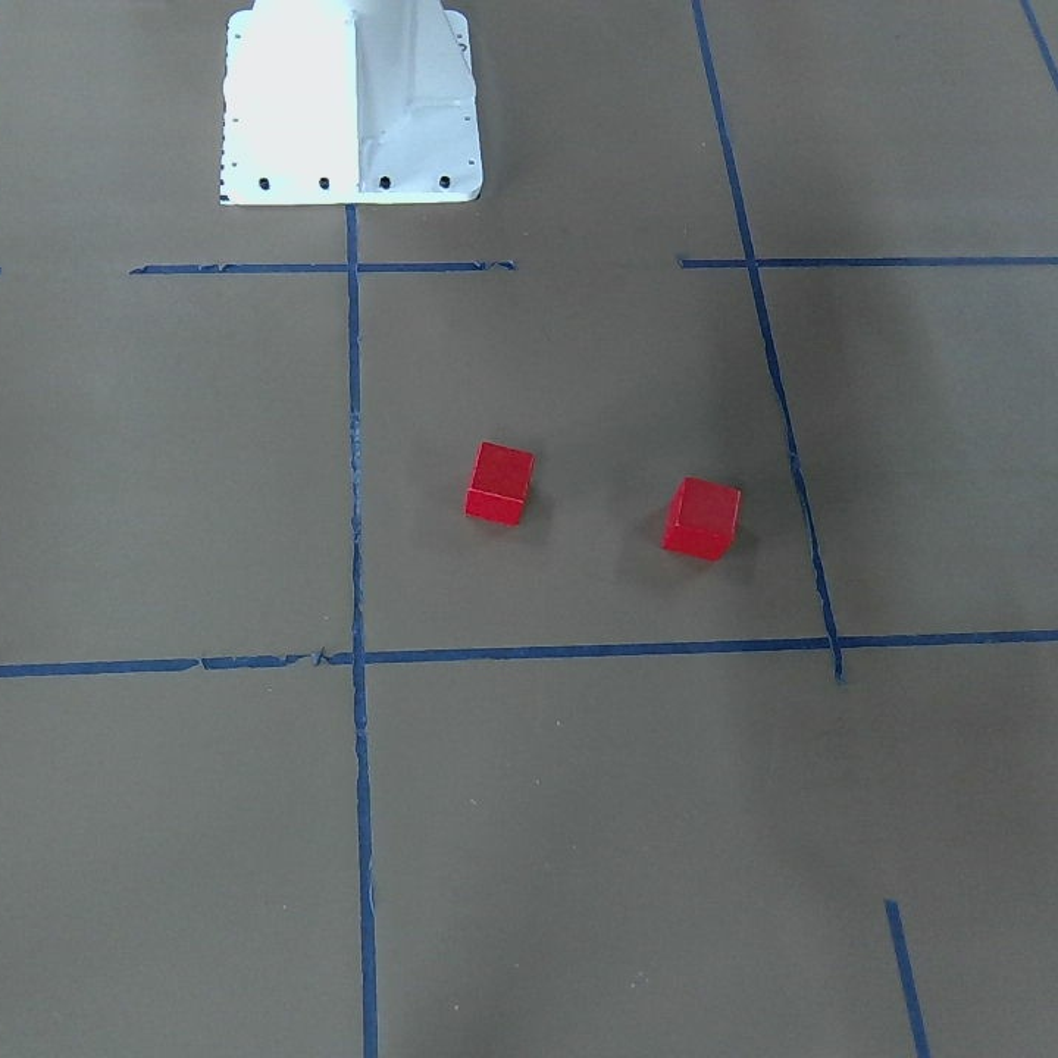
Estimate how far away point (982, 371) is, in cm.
97.7
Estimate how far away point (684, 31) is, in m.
1.149
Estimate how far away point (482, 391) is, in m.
0.943
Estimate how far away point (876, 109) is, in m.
1.120
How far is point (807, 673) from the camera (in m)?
0.848
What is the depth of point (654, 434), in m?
0.933
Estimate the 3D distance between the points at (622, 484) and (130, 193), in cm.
56.8
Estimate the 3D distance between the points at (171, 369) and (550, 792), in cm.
50.9
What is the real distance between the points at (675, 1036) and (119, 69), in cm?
106.2
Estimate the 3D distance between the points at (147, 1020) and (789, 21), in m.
1.209
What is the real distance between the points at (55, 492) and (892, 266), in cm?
84.1
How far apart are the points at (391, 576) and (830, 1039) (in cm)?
47.8
